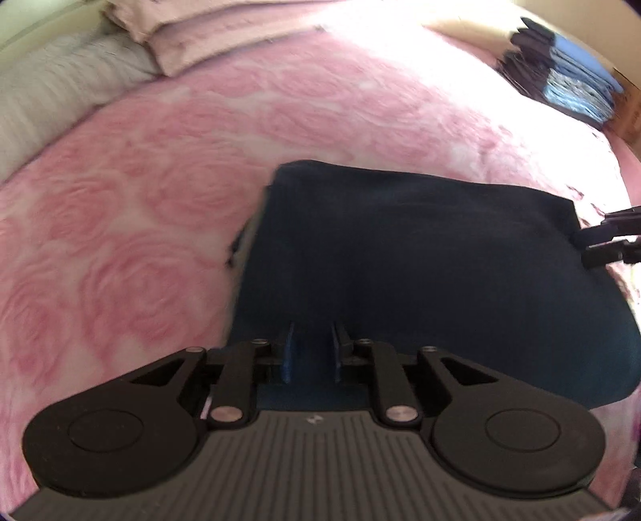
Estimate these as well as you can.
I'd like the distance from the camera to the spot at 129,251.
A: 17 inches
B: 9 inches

B

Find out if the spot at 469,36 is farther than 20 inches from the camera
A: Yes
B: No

A

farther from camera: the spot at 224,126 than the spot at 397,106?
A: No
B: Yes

A

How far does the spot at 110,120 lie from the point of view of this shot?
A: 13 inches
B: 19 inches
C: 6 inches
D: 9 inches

A

